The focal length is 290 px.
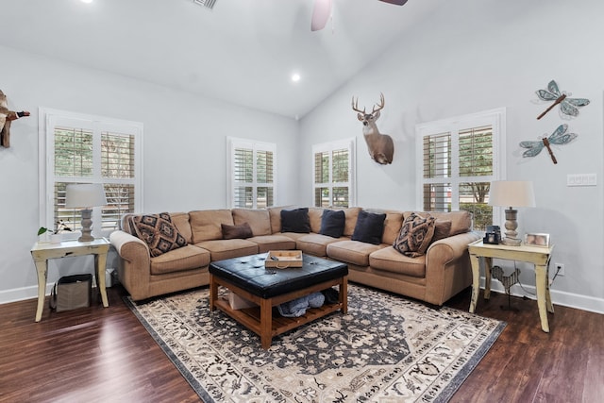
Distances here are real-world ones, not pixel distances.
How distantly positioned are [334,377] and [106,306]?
2.48 meters

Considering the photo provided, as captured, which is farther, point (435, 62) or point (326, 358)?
point (435, 62)

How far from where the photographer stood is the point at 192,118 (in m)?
4.46

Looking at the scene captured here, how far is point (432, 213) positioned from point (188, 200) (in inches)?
137

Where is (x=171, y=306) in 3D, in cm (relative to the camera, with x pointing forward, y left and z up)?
(297, 133, -107)

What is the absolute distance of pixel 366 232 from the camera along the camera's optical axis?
3.88m

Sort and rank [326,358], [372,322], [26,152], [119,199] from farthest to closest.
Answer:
[119,199], [26,152], [372,322], [326,358]

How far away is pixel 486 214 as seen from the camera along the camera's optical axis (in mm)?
3535

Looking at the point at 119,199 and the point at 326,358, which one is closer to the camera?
the point at 326,358

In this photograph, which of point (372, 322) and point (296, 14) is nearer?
point (372, 322)

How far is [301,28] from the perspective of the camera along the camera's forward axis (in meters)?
3.73

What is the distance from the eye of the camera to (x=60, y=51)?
3.27 m

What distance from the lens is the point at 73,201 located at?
9.62 ft

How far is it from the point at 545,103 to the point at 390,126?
1802mm

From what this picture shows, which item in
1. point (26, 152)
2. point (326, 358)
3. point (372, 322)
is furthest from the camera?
point (26, 152)

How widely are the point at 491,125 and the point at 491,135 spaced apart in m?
0.12

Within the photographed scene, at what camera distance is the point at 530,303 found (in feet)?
9.98

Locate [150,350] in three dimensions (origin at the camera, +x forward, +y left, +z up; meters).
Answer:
(2.16, 1.12, -1.11)

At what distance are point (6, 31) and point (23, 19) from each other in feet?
0.86

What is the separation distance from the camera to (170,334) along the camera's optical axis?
7.82 feet

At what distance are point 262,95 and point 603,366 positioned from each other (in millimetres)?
4889

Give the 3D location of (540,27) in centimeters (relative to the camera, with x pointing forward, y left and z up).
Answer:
(309, -253, 185)

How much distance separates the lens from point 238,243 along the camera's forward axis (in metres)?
3.87
